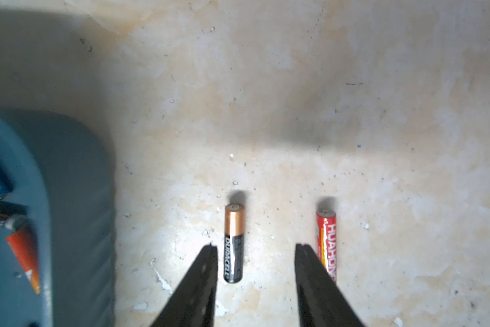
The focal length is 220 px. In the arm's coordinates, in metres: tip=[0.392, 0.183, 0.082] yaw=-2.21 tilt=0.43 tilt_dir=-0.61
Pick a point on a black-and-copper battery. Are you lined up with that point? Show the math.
Black-and-copper battery: at (233, 243)
Spot straight below the gripper: (252, 203)
Offset right in the image: about -0.013 m
Offset up in the image: about -0.022 m
Image right, in the arm's axes = (cos(yaw), sin(yaw)) = (cos(-2.21), sin(-2.21)) = (-0.597, -0.803)
Image up, in the arm's axes = (-sin(yaw), cos(yaw)) = (0.803, -0.597)
Move = offset right * image right + offset up * image up = -0.013 * (-0.597, -0.803) + (-0.022) * (0.803, -0.597) = (-0.010, 0.024) m
Goal = tip + move = (0.392, 0.183) + (-0.010, 0.024) = (0.382, 0.207) m
Distance to move = sqrt((-0.010)^2 + 0.024^2) = 0.026 m
Lined up (within 0.02 m)? 0.026 >= 0.02, so no
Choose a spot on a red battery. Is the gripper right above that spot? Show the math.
Red battery: at (327, 235)
Spot straight below the gripper: (252, 203)
Offset right in the image: about 0.050 m
Offset up in the image: about -0.015 m
Image right, in the arm's axes = (cos(yaw), sin(yaw)) = (cos(-2.21), sin(-2.21)) = (-0.597, -0.803)
Image up, in the arm's axes = (-sin(yaw), cos(yaw)) = (0.803, -0.597)
Move = offset right * image right + offset up * image up = 0.050 * (-0.597, -0.803) + (-0.015) * (0.803, -0.597) = (-0.042, -0.031) m
Goal = tip + move = (0.392, 0.183) + (-0.042, -0.031) = (0.350, 0.152) m
Distance to move = sqrt((-0.042)^2 + (-0.031)^2) = 0.052 m
Lined up (within 0.02 m)? 0.052 >= 0.02, so no
